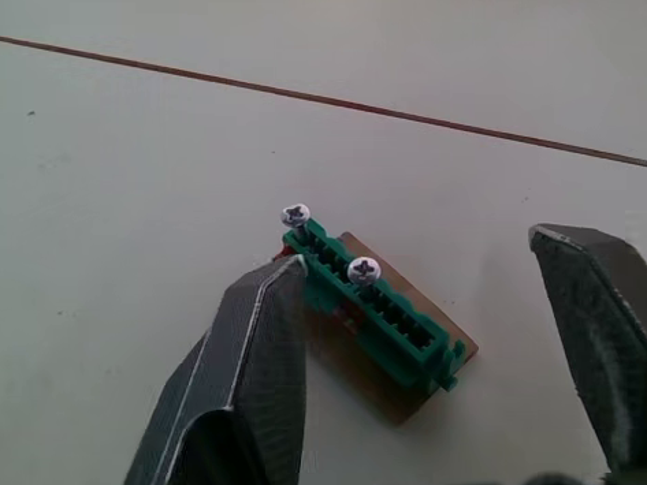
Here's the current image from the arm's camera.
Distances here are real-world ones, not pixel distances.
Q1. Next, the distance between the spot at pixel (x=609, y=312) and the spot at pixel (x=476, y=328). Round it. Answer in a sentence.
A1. The direct distance between the spot at pixel (x=609, y=312) and the spot at pixel (x=476, y=328) works out to 5 centimeters.

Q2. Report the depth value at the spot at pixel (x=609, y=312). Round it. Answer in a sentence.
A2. Looking through the camera, the spot at pixel (x=609, y=312) is about 7 centimeters away.

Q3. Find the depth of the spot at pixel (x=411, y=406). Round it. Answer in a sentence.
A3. In this image, the depth of the spot at pixel (x=411, y=406) is roughly 11 centimeters.

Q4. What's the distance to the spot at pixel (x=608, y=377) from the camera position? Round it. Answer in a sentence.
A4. The camera sees the spot at pixel (x=608, y=377) at a depth of 7 centimeters.

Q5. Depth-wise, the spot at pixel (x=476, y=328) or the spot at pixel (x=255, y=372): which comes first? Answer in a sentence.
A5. Of the spot at pixel (x=476, y=328) and the spot at pixel (x=255, y=372), the shallower in depth is the spot at pixel (x=255, y=372).

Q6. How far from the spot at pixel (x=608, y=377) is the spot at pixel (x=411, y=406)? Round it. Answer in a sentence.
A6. Measured in 3D, the distance from the spot at pixel (x=411, y=406) to the spot at pixel (x=608, y=377) is 5 centimeters.

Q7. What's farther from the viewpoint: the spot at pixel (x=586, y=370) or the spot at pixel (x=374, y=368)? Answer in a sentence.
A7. Comparing the spot at pixel (x=374, y=368) and the spot at pixel (x=586, y=370), the more distant object is the spot at pixel (x=374, y=368).

